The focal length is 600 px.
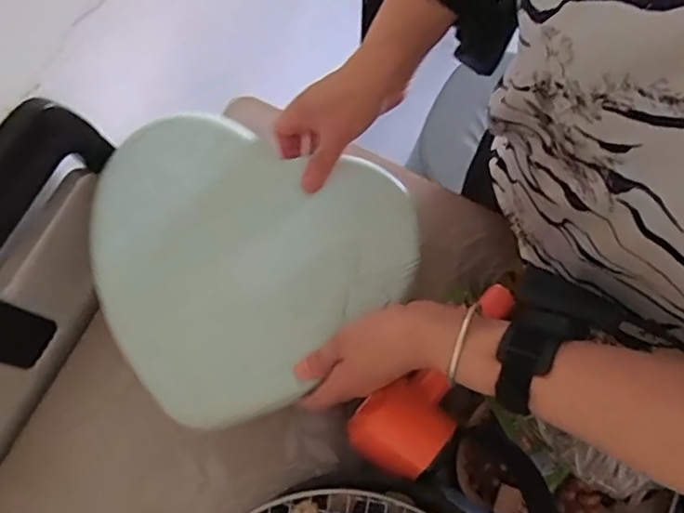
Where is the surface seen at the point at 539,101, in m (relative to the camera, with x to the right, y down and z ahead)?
(0.104, -0.082, 0.316)

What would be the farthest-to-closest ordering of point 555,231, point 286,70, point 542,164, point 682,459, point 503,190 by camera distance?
point 286,70
point 503,190
point 555,231
point 542,164
point 682,459

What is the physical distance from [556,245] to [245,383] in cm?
27.0

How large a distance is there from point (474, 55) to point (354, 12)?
30.40 inches

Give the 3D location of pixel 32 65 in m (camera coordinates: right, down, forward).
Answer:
(-0.239, -0.148, 0.465)

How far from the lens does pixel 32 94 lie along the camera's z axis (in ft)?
1.566

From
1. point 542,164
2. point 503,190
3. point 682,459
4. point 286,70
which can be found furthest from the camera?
point 286,70

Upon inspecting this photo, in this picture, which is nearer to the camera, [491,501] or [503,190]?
[491,501]

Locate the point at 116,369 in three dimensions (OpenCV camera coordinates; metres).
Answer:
(-0.221, 0.111, 0.587)

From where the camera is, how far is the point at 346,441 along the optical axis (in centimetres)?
54.8

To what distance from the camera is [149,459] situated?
1.843 feet

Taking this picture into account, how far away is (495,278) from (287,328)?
0.232 m

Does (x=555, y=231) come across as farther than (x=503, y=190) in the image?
No

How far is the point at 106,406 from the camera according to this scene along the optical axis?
576 millimetres

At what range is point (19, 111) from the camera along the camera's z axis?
460mm

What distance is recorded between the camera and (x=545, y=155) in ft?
1.275

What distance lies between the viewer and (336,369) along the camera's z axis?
0.455 meters

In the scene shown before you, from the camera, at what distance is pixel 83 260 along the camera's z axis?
0.571 metres

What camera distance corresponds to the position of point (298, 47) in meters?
1.055

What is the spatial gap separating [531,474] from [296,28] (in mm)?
806

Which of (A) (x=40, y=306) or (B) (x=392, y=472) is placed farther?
(A) (x=40, y=306)

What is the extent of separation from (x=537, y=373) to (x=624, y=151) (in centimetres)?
15.4

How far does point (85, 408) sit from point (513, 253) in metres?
0.445
